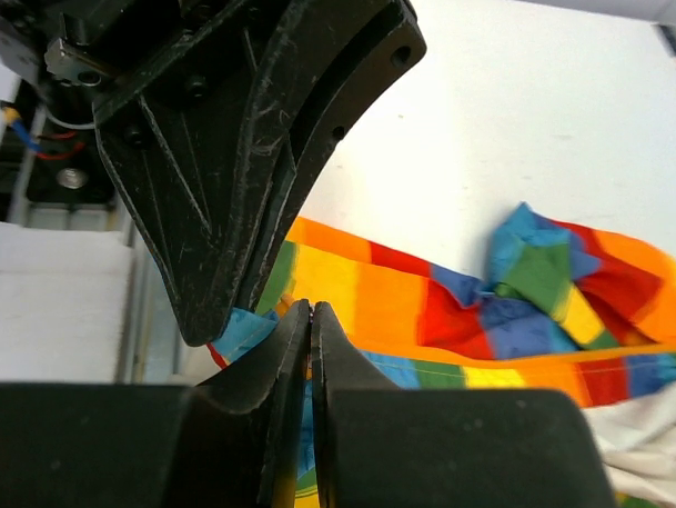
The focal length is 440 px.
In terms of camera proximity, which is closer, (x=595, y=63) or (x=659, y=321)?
(x=659, y=321)

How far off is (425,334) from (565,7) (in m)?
0.609

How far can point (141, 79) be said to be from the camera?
0.426 feet

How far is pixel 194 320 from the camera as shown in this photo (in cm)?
13.8

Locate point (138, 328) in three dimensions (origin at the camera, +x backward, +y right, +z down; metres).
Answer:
(-0.324, -0.151, 0.056)

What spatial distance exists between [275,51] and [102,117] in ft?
0.216

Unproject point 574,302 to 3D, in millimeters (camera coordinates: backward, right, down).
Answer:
(-363, 197, 41)

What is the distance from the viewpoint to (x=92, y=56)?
0.132 m

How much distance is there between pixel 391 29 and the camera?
0.414 feet

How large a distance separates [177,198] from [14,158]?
0.318m

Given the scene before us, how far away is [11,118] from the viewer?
0.353 meters

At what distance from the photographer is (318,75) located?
122mm

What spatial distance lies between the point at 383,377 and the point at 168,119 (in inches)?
4.06

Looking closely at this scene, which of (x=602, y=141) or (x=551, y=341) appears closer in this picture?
(x=551, y=341)

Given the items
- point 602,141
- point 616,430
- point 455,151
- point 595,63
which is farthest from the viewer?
point 595,63

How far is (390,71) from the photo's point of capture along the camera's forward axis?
0.457ft

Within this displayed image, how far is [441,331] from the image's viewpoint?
14.16 inches

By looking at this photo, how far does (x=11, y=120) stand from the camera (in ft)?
1.157

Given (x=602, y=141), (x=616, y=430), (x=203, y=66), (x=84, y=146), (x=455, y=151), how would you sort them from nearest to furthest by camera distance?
(x=203, y=66) < (x=616, y=430) < (x=84, y=146) < (x=455, y=151) < (x=602, y=141)

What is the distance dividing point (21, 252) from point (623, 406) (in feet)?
1.584

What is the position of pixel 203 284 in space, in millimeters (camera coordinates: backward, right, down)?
(-136, -42, 9)

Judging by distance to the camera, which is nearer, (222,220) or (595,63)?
(222,220)

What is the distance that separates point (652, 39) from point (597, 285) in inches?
19.78
